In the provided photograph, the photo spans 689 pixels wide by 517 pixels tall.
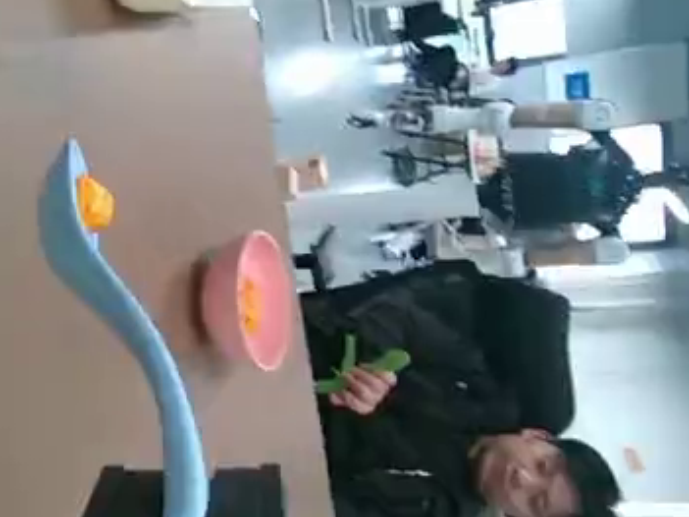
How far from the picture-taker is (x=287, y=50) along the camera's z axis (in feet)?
14.127

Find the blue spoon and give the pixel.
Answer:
(130, 333)

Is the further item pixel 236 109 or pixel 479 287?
pixel 479 287

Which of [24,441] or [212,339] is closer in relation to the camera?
[24,441]

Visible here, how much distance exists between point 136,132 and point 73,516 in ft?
1.008

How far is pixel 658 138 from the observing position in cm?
819.5

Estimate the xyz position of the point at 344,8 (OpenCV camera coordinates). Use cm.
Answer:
(-1.8, -186.0, 572.5)

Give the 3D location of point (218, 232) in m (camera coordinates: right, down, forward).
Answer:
(-0.132, -0.026, 0.779)

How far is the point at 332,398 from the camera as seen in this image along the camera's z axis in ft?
4.555

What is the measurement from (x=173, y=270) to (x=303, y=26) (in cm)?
424.0

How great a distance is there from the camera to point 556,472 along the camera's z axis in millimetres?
1585

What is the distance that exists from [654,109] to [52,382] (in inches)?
334.79

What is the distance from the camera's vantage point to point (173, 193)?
2.239 ft

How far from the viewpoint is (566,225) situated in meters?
2.477

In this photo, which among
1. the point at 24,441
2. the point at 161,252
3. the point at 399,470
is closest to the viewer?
the point at 24,441

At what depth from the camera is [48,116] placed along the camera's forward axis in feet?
1.625

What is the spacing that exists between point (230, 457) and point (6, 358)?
37.4 cm

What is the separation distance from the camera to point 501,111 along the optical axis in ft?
8.207
